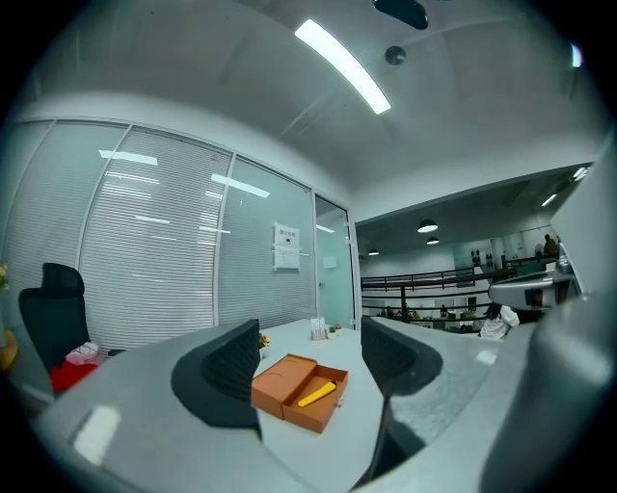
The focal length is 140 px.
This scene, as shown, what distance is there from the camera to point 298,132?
5.718 feet

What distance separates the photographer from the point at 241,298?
3.605 ft

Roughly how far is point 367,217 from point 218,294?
2378 millimetres

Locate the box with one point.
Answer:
(296, 393)

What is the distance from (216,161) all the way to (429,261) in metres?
6.474

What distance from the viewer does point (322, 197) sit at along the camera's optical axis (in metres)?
2.051

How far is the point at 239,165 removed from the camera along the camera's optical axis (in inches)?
48.72

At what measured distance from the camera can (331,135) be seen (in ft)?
6.452

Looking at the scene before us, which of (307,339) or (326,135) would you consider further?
(326,135)

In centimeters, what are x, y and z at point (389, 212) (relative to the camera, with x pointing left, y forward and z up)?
(-126.2, 211.3, 58.9)

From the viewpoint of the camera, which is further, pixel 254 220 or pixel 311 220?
pixel 311 220

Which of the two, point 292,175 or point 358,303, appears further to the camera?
point 358,303

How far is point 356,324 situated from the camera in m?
2.152

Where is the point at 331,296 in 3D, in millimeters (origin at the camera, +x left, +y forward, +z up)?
(-303, 2068, -690)

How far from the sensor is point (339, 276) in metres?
2.245

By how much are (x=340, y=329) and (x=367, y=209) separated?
2125 mm

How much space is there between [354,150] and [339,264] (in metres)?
2.114

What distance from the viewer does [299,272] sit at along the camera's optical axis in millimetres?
1546
